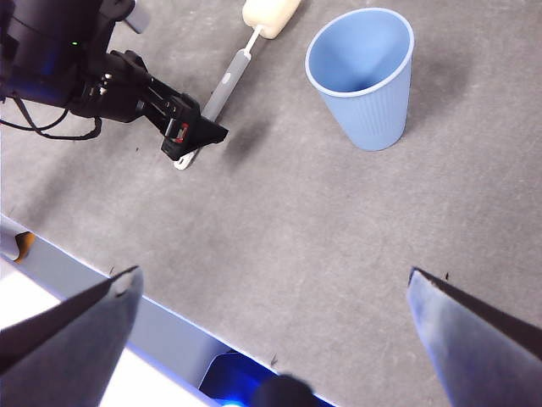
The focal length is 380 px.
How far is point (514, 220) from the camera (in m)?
0.309
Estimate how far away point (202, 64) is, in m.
0.513
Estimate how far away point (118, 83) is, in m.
0.341
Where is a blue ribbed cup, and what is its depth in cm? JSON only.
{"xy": [358, 61], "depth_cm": 34.7}
